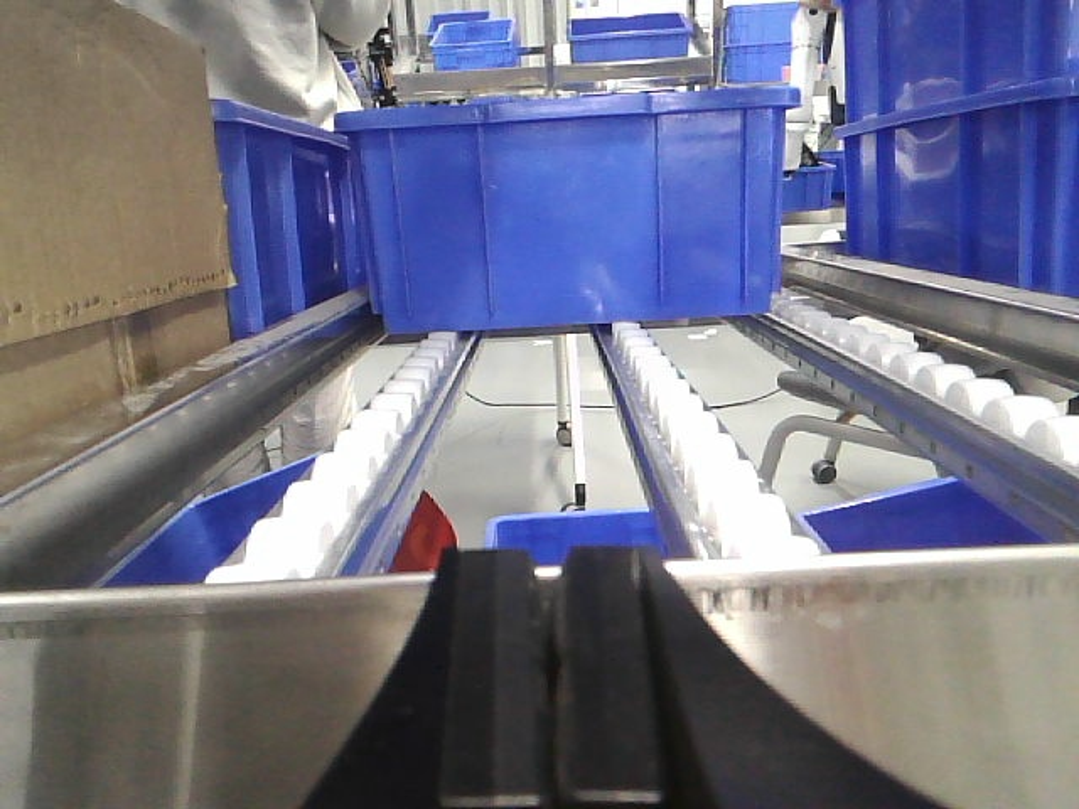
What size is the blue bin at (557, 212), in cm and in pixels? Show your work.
True span ≈ 33.0 cm
Endpoints: (369, 224), (779, 198)
Span in pixels = √((779 − 369)² + (224 − 198)²) = 411 px
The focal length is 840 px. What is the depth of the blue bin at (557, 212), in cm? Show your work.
Distance from the camera = focal length × true span / span in pixels = 840 × 33.0 / 411 = 67.4 cm
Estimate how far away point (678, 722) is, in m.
0.08
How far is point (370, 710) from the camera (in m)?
0.08
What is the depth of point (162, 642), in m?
0.19
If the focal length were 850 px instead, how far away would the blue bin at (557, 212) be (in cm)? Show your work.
Distance from the camera = focal length × true span / span in pixels = 850 × 33.0 / 411 = 68.2 cm
